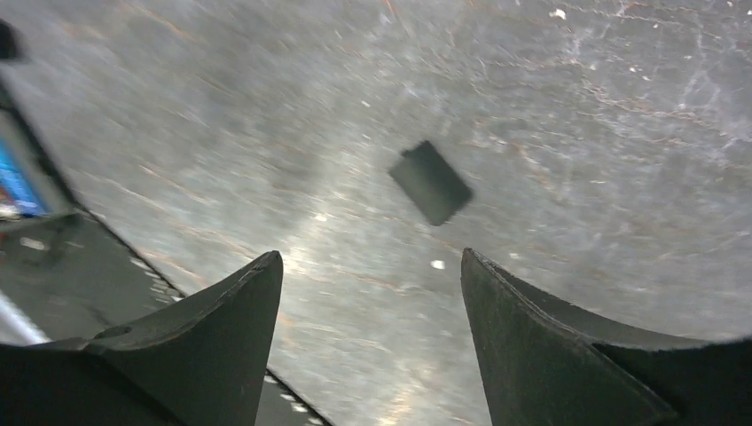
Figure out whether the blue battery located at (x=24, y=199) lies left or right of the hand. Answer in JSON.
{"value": "left"}

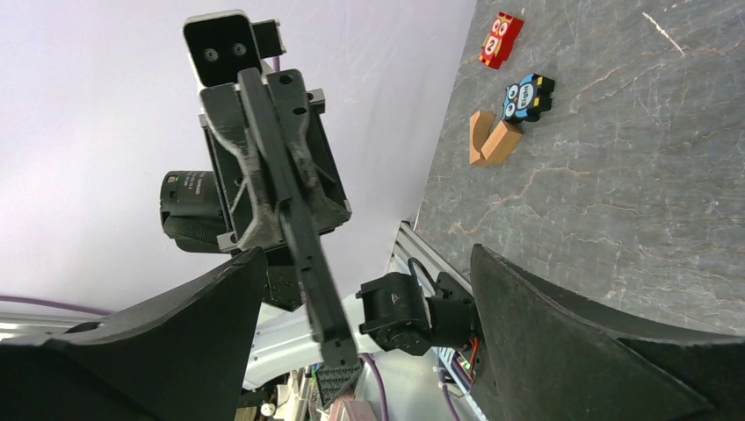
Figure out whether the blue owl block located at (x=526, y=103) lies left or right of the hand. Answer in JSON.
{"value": "right"}

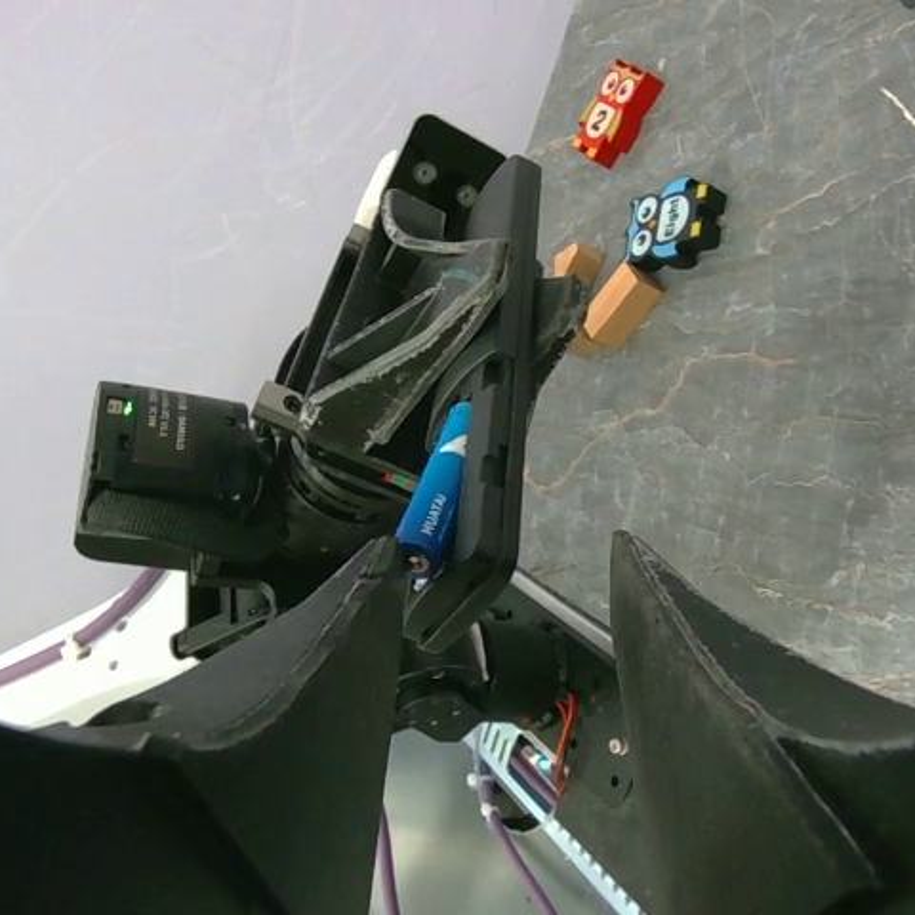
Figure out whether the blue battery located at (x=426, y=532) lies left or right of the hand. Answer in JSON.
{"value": "left"}

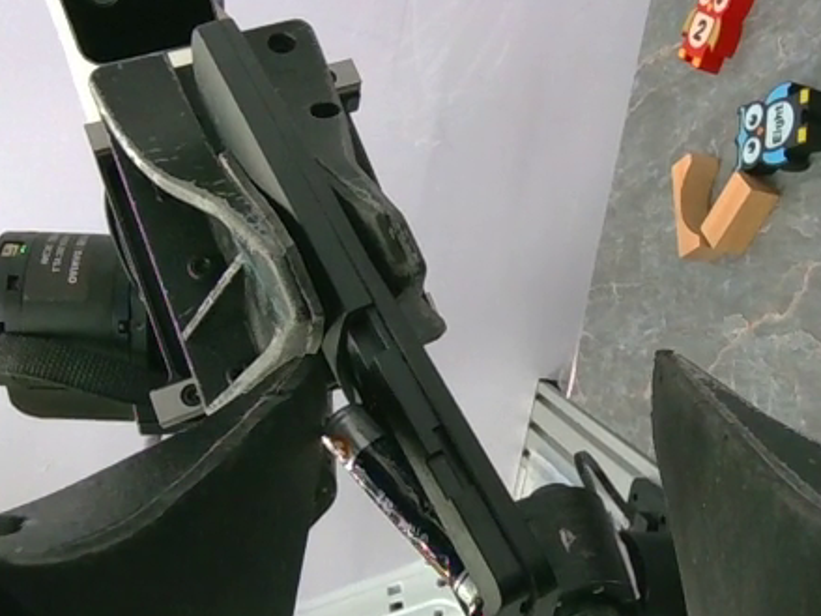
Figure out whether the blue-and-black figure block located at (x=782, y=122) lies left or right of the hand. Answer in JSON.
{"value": "right"}

